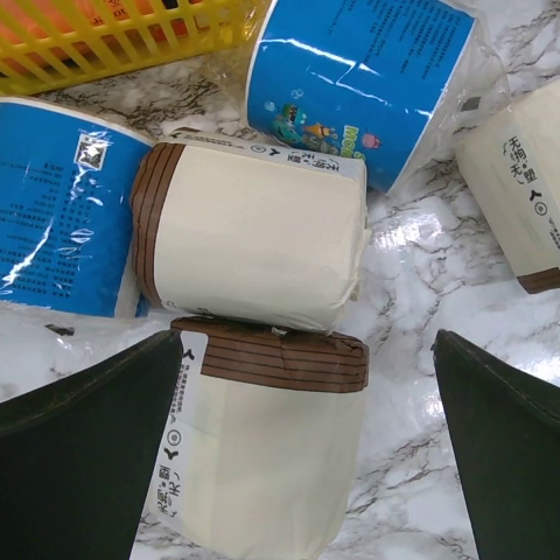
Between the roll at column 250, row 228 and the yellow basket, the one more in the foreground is the roll.
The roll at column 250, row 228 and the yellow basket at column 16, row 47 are 0.186 metres apart.
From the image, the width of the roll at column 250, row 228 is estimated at 0.113 metres.
